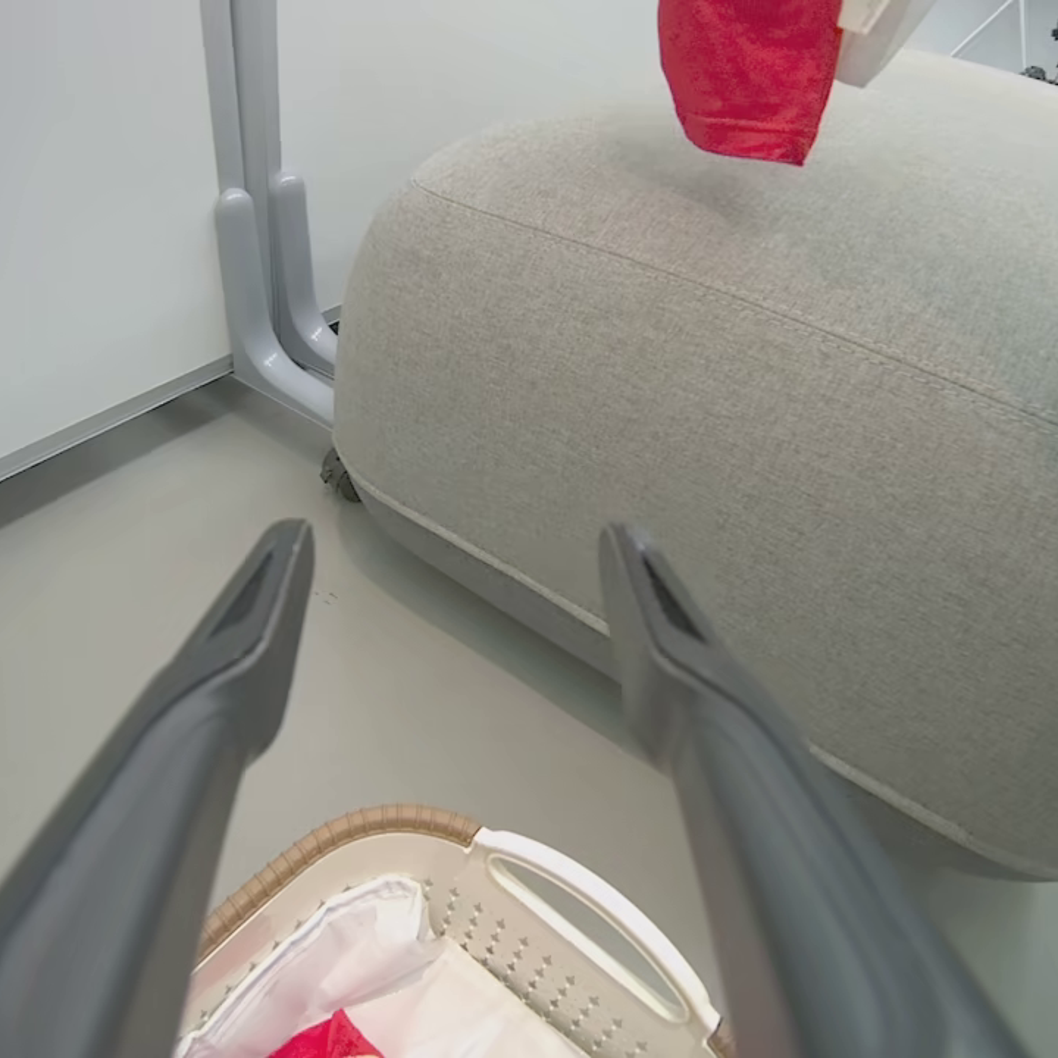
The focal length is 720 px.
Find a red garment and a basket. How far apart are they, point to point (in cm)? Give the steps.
Red garment: pixel (750, 49), depth ≈ 33.0 cm
Basket: pixel (626, 1019), depth ≈ 32.1 cm
Offset in the image plane ≈ 45.6 cm
Depth offset = 33.0 − 32.1 = 0.9 cm
Straight-line distance = √(offset in the image plane² + depth offset²) = √(45.6² + 0.9²) = 45.6 cm
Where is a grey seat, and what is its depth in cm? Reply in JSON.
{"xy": [913, 365], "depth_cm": 33.0}
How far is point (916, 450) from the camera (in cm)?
32.8
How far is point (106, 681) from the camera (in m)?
0.55
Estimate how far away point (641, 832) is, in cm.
50.4
